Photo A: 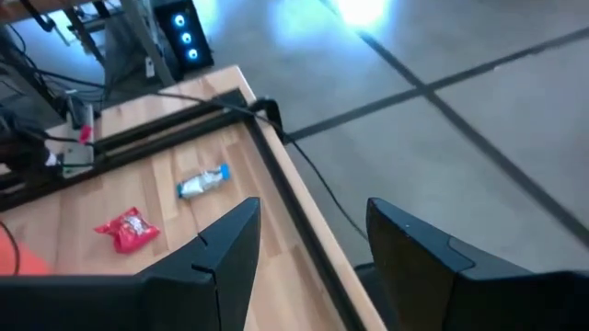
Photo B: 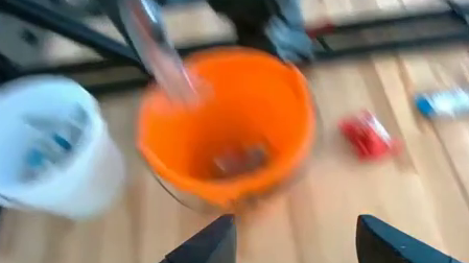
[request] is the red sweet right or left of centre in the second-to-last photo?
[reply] left
